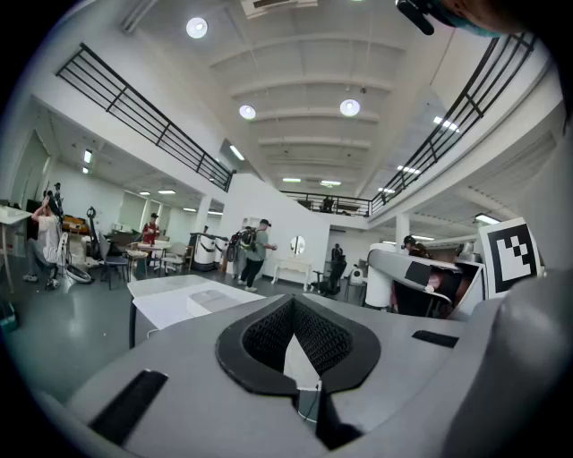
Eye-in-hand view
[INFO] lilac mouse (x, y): Not found.
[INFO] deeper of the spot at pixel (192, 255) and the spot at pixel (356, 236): The spot at pixel (356, 236).
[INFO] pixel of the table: (179, 300)
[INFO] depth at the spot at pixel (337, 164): 22.1 ft.
